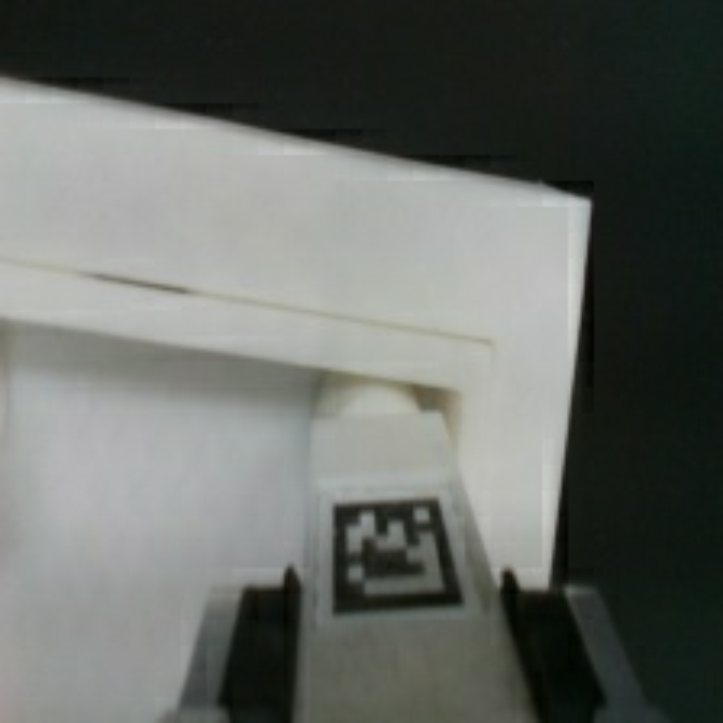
The camera sees pixel x=621, y=382 at a depth of 15 centimetres.
Straight-line distance, pixel x=75, y=366 to pixel x=621, y=382: 15 centimetres.
The camera sees pixel x=376, y=285 at a depth of 11 centimetres.
In this image, the depth of pixel x=153, y=631 is roughly 15 centimetres.
The z-distance from the camera to pixel x=589, y=343 is 15 centimetres.
Seen from the camera, pixel x=75, y=366 lies at a depth of 14 centimetres.
From the lens, pixel x=624, y=95 is about 14 centimetres away.
A straight line from pixel x=376, y=285 to pixel x=146, y=501 would be 8 centimetres long.
